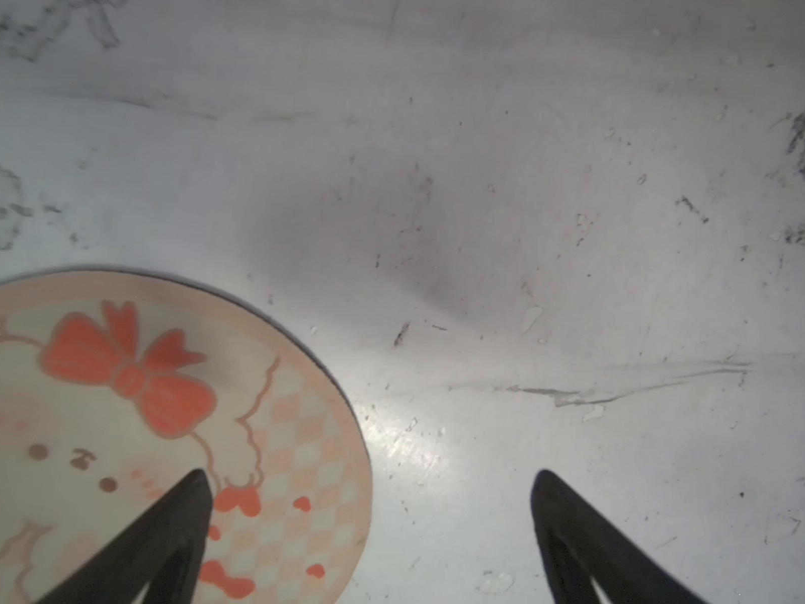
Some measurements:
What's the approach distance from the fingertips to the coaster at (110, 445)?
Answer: 2.3 centimeters
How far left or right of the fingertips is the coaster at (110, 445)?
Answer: Left: 9.5 centimeters
